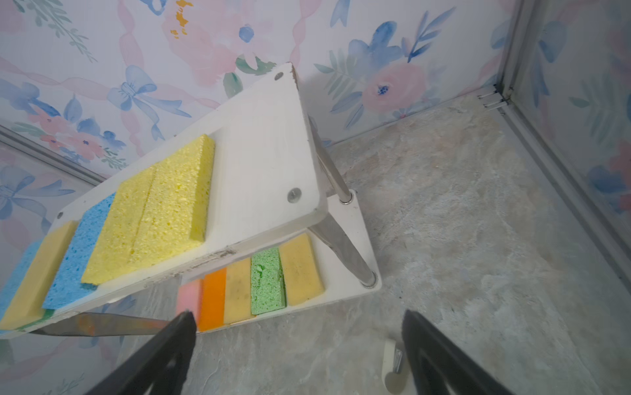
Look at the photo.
camera to pixel x=84, y=380 distance pls
Reply in plain English.
=> The estimated depth of pixel x=84, y=380 from the camera is 63.4 cm.
distance from camera to pixel x=456, y=228? Reply in plain English.
=> Measured from the camera, pixel x=456, y=228 is 41.9 cm away.
Pixel x=516, y=92 is how far from the camera? Reply in plain English.
=> Pixel x=516, y=92 is at a depth of 49.2 cm.
Pixel x=146, y=263 — depth? Reply in plain English.
=> The range from the camera to pixel x=146, y=263 is 20.1 cm.
What's the range from the camera to pixel x=141, y=339? Reply in plain English.
=> The depth of pixel x=141, y=339 is 66.0 cm.
